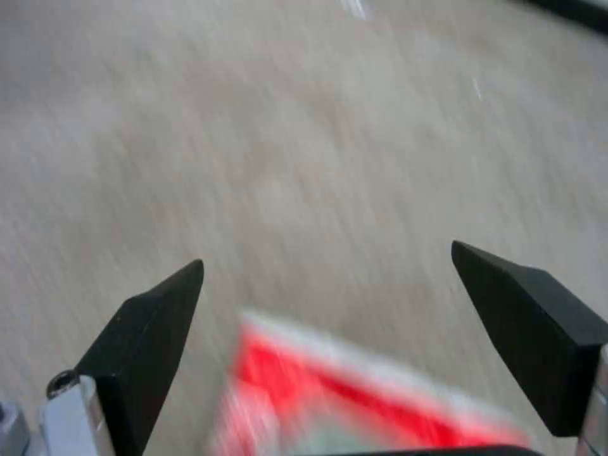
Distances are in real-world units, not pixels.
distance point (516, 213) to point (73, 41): 417 mm
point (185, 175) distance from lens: 223 mm
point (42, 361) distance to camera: 143 mm
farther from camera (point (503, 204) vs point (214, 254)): Point (503, 204)
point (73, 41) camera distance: 291 mm
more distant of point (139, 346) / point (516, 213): Point (516, 213)
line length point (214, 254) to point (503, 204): 241 mm
